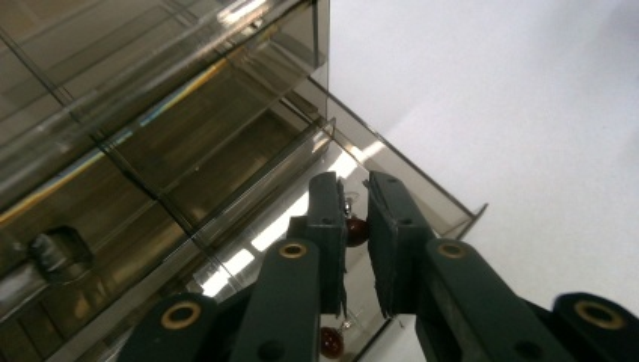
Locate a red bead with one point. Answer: (357,231)
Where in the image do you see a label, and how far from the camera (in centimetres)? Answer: I can't spot any label.
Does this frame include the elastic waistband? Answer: nope
